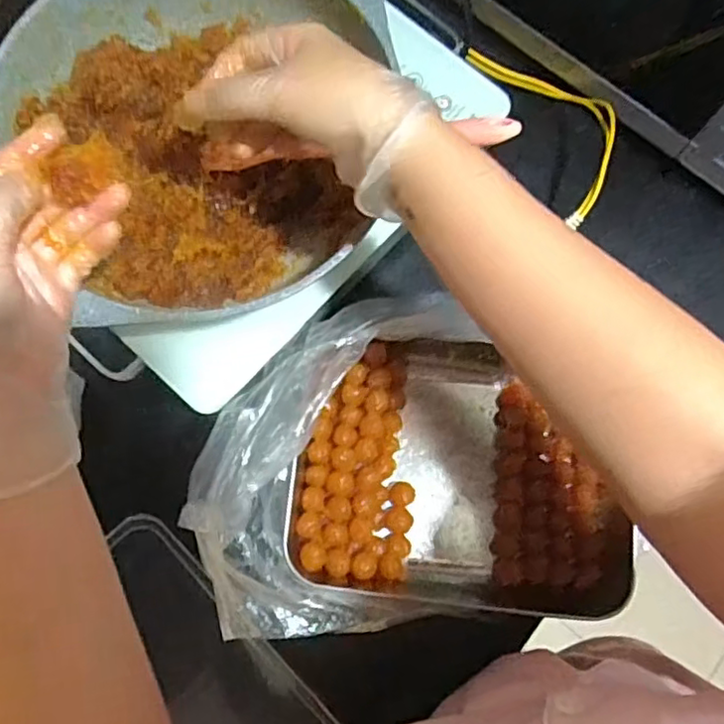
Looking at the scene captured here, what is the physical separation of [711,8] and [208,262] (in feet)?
1.520

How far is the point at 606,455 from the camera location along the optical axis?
31.1 centimetres

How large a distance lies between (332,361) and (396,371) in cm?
8.6

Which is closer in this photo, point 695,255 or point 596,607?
point 596,607

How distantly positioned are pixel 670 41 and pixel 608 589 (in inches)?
18.36

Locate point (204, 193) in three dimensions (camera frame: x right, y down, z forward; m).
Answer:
(-0.114, -0.122, 0.467)

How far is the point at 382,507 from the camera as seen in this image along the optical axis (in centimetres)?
50.4

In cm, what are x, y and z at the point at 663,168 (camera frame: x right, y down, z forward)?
(26.9, -17.3, 57.4)

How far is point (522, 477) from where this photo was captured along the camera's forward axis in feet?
1.656

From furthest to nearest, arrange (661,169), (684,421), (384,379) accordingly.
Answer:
(661,169) → (384,379) → (684,421)

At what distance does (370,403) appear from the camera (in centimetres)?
51.2

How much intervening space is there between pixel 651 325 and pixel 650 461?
6.2 cm

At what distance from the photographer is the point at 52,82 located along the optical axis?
481mm

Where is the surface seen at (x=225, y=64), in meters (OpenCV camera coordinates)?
(-0.077, -0.167, 0.363)

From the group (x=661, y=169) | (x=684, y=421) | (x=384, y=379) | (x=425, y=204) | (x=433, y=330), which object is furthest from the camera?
(x=661, y=169)

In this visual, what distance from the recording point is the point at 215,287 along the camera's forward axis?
1.522ft

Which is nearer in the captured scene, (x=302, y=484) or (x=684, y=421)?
(x=684, y=421)

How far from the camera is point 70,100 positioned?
477 millimetres

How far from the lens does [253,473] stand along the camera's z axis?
1.433 ft

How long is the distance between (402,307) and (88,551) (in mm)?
265

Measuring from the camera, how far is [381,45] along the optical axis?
1.487ft

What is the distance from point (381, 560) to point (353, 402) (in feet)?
0.401

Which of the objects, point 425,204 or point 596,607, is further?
point 596,607
